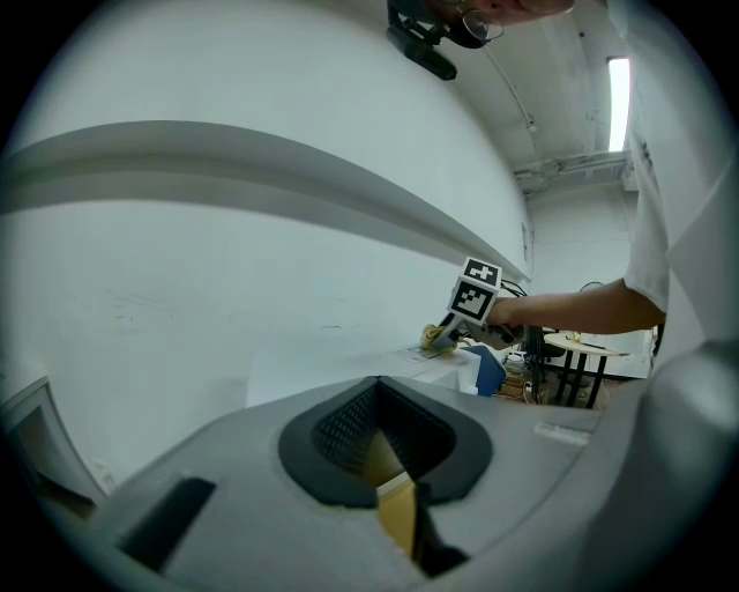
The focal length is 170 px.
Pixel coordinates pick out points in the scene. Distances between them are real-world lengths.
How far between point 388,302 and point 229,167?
740 mm

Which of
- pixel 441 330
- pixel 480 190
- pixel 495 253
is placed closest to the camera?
pixel 441 330

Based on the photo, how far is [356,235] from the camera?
62.5cm

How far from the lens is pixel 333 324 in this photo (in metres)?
0.58

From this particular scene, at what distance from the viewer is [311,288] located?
0.54 metres

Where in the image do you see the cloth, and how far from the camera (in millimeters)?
(434, 337), 362 millimeters

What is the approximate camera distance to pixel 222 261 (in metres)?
0.40

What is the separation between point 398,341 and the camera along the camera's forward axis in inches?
29.10

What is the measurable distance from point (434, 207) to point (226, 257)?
767mm

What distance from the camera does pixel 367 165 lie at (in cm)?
46.8

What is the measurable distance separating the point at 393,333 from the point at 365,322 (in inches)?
5.83

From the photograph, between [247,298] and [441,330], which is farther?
[247,298]

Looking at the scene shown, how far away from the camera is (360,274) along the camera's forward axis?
638mm

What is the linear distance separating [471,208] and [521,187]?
105.26 inches

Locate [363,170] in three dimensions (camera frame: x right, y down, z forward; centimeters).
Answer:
(-2.6, -38.3, 47.7)

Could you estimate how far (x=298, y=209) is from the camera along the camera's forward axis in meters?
0.51

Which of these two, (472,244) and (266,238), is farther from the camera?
(472,244)

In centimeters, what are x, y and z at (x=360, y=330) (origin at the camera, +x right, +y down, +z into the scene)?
(-4.0, 13.5, 63.7)
